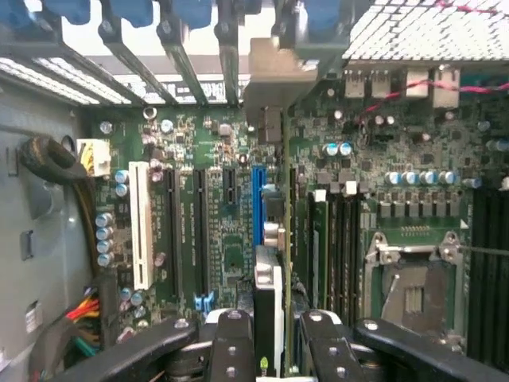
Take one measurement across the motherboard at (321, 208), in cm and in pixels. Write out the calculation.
Physical size ≈ 27.3 cm
Edge pixels: (96, 200), (471, 214)
Size in pixels = √((471 - 96)² + (214 - 200)²) = 375 px
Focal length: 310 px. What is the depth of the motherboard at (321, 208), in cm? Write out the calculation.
Depth = focal length · physical size / size in pixels = 310 · 27.3 / 375 = 22.6 cm
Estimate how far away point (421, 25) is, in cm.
14.0
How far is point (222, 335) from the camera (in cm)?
9.3
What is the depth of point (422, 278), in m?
0.233
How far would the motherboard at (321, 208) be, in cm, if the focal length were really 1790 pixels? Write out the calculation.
Depth = focal length · physical size / size in pixels = 1790 · 27.3 / 375 = 130.3 cm
